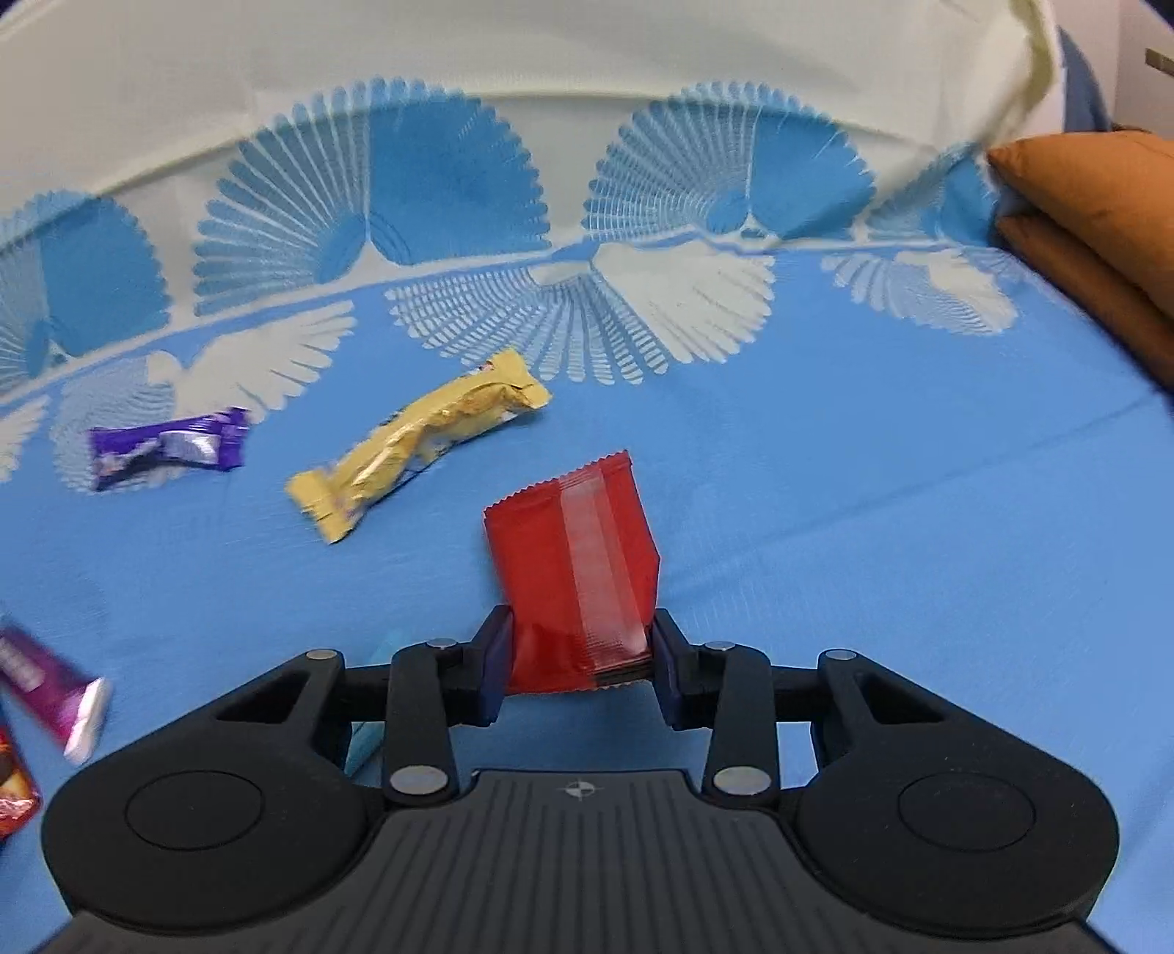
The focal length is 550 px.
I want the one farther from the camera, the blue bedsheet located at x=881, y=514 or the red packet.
the blue bedsheet
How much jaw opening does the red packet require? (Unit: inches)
about 2 inches
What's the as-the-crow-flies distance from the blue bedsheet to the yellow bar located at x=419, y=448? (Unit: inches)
about 8 inches
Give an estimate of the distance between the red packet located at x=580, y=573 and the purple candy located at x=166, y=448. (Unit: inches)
about 10 inches
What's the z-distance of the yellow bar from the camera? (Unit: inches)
about 9 inches
